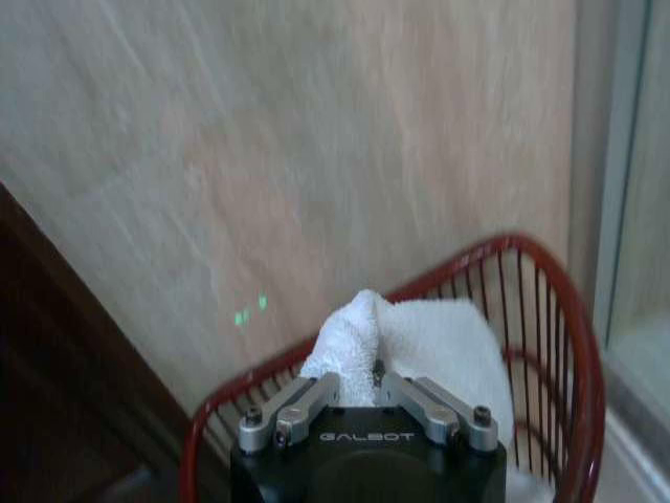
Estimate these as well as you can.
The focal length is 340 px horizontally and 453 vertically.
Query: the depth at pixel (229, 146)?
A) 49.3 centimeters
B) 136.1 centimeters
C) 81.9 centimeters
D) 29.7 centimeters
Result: D)
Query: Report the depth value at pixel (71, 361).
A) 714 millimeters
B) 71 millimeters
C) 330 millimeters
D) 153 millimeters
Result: C)
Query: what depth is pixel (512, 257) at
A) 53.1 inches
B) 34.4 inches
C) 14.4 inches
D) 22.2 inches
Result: C)
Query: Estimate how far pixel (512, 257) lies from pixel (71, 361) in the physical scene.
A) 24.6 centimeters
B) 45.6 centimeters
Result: B)
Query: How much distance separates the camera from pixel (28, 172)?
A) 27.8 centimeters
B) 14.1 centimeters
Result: A)
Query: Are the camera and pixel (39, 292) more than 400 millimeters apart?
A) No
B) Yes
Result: A)
